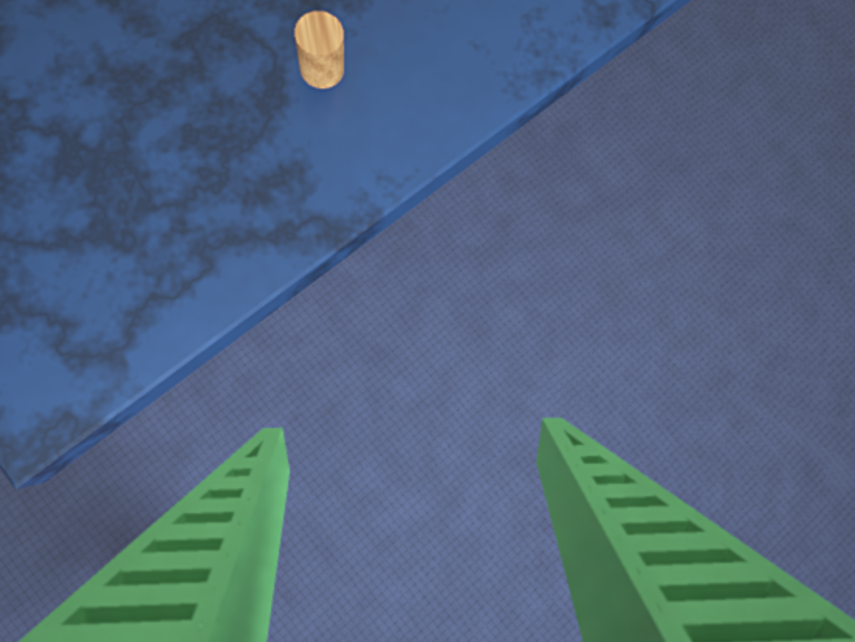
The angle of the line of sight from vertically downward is 12 degrees.
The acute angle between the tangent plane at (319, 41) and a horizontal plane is 0 degrees.
